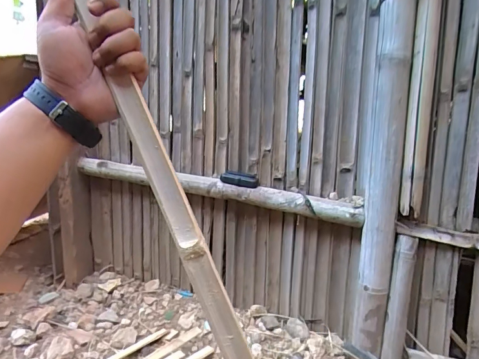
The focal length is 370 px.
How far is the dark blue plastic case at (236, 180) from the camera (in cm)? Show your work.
Edge pixels: (220, 175), (258, 183)
True size: about 11.2 cm
Size in the image = sqrt((258 - 220)^2 + (183 - 175)^2) = 39 px
Distance = focal length * true size / size in the image = 370 * 11.2 / 39 = 106.3 cm
